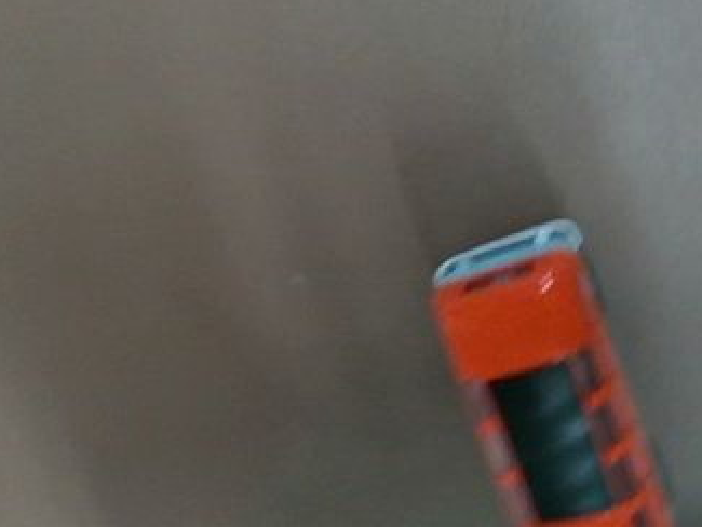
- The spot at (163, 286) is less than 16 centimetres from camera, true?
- No
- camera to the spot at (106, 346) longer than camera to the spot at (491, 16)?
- Yes
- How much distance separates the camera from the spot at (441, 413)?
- Approximately 31.6 centimetres.
